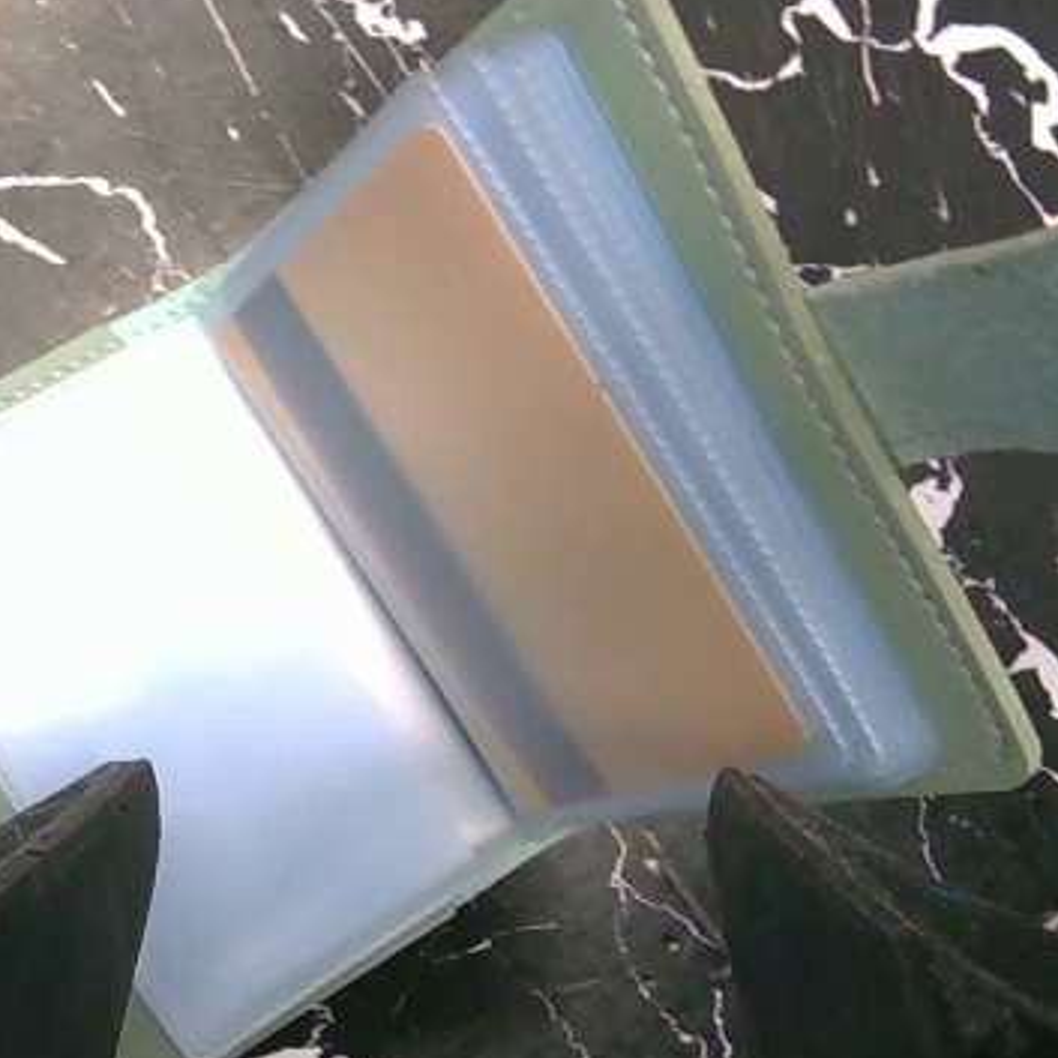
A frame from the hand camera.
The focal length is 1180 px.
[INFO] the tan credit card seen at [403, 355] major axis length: 0.084 m
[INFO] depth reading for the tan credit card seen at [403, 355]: 0.147 m
